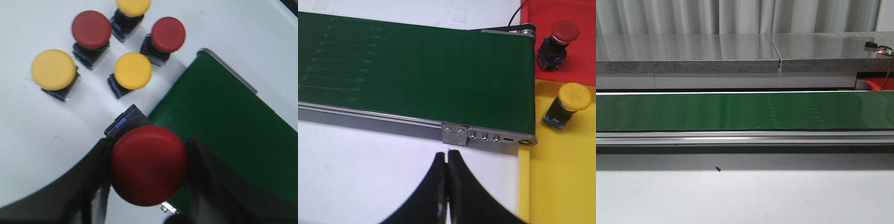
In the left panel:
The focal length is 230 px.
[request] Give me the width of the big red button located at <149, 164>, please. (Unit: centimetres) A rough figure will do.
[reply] Approximately 4 centimetres.
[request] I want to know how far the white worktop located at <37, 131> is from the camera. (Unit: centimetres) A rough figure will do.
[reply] Approximately 27 centimetres.
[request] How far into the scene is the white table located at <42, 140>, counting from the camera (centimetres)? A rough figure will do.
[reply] Approximately 27 centimetres.
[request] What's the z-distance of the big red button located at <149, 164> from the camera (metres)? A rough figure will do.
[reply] Approximately 0.11 metres.
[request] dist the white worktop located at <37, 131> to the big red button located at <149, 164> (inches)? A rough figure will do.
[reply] Approximately 8 inches.
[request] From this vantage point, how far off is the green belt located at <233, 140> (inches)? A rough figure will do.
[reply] Approximately 10 inches.
